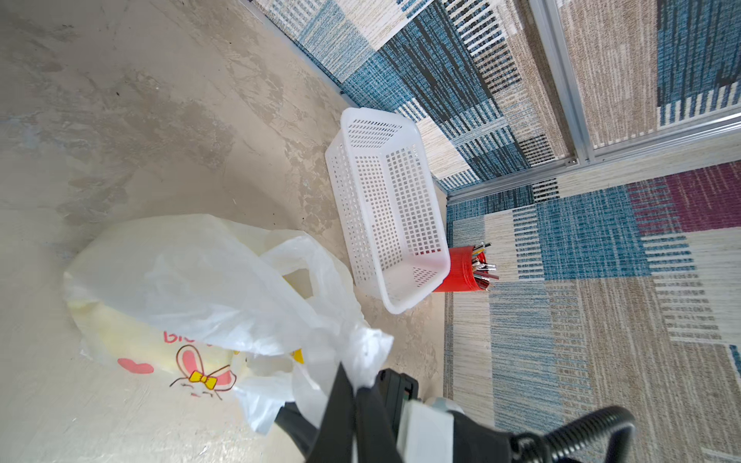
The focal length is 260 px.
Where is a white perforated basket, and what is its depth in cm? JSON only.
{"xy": [376, 159], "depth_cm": 66.2}
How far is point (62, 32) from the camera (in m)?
0.293
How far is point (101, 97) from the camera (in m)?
0.306
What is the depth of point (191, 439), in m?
0.308
